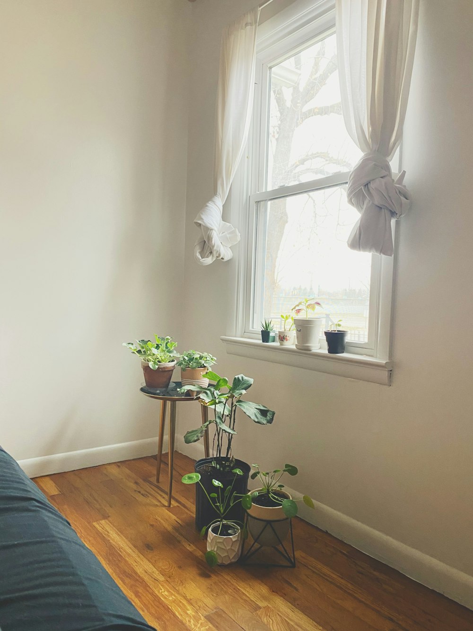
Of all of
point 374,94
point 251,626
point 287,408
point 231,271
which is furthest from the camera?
point 231,271

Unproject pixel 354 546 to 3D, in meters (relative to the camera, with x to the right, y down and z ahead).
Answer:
(0.50, 0.99, 2.02)

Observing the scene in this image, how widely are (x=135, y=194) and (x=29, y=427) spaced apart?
4.97 ft

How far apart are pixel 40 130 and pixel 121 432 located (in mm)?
1826

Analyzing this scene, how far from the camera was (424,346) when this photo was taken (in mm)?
1789

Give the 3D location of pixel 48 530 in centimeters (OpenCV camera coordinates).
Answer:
(-40, 46, 101)

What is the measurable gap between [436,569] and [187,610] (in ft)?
2.97

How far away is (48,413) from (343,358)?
5.68 ft

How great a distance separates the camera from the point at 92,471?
2797 millimetres

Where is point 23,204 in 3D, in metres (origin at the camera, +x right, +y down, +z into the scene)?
(-1.15, -0.60, 2.56)

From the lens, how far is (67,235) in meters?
2.72

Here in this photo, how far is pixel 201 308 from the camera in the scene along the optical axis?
9.98ft

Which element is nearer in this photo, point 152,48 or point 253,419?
point 253,419

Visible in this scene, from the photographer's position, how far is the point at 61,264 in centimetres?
271

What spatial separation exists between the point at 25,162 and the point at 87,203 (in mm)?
382

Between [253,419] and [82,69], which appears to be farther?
[82,69]

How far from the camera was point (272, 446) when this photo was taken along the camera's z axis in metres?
2.45

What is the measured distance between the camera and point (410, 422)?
1826 millimetres

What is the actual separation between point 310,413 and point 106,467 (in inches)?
54.3

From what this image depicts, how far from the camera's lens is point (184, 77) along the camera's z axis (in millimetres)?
3133

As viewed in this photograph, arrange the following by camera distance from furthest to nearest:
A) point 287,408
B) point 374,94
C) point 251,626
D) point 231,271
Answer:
point 231,271 → point 287,408 → point 374,94 → point 251,626

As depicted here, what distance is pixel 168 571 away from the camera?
182 centimetres
